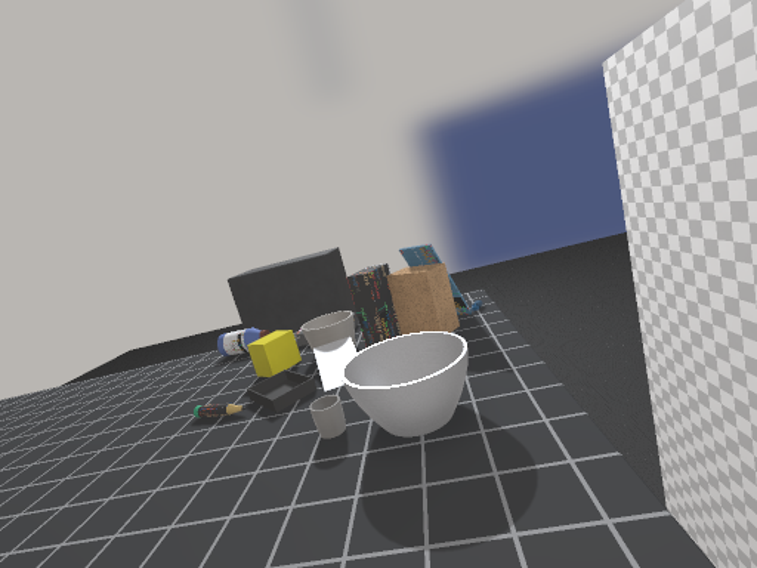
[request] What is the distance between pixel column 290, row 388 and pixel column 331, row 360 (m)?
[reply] 0.077 metres.
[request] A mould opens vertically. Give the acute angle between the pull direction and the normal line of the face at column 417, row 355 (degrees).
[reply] 70 degrees.
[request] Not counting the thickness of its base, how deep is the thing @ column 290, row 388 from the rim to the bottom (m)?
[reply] 0.017 metres.
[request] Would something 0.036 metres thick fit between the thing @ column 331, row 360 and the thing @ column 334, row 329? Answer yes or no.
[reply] No.
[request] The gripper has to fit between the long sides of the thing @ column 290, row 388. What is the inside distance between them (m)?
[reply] 0.065 metres.
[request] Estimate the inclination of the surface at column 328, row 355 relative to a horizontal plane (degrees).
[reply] 20 degrees.
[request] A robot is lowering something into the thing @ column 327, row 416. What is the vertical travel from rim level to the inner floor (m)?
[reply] 0.028 metres.
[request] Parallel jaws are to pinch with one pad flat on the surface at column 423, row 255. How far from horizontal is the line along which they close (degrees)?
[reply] 26 degrees.
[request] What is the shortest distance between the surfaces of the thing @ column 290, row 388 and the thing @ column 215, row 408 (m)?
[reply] 0.021 metres.
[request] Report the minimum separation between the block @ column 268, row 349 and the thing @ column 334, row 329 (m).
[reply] 0.017 metres.
